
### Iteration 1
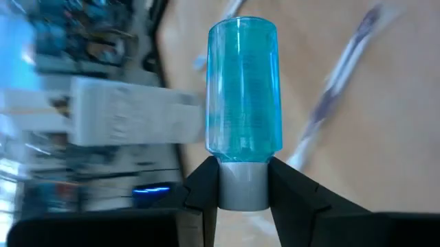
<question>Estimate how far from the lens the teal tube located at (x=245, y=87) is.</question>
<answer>98 mm</answer>

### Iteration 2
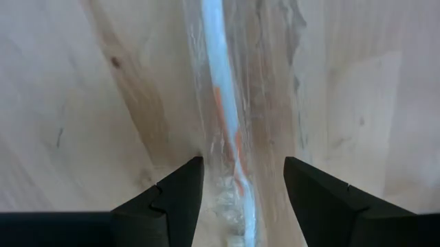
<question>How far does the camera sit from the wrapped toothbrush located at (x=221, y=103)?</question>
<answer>101 mm</answer>

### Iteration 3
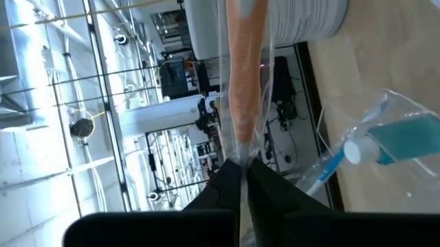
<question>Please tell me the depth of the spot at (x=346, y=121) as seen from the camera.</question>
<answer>352 mm</answer>
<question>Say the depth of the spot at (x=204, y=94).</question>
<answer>3096 mm</answer>

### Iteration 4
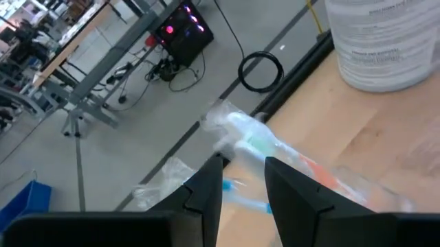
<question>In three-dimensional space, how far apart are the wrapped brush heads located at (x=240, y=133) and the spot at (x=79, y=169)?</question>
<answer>2831 mm</answer>

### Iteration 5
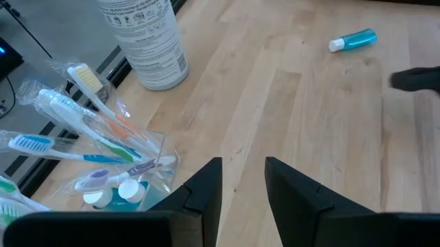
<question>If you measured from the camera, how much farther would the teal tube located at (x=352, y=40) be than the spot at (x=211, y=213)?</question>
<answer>362 mm</answer>
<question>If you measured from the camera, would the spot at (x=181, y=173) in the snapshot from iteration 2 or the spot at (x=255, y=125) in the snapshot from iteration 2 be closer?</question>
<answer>the spot at (x=181, y=173) in the snapshot from iteration 2</answer>
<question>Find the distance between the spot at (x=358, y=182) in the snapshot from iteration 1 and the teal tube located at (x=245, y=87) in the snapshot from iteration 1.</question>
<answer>173 mm</answer>
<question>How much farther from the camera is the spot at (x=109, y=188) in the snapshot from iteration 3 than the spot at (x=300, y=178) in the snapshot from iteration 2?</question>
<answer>3477 mm</answer>
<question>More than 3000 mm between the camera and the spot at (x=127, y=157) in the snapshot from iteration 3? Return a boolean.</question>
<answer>true</answer>
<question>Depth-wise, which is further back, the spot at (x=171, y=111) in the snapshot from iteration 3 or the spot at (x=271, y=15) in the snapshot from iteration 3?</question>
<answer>the spot at (x=171, y=111) in the snapshot from iteration 3</answer>
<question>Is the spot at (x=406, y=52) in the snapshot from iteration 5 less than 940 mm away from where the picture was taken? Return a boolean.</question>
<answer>true</answer>
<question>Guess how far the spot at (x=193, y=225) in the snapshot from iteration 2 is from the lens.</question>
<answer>87 mm</answer>
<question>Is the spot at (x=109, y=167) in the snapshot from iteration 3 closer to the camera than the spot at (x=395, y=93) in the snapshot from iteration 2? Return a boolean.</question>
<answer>false</answer>
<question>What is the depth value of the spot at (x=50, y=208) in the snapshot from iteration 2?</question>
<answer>98 mm</answer>
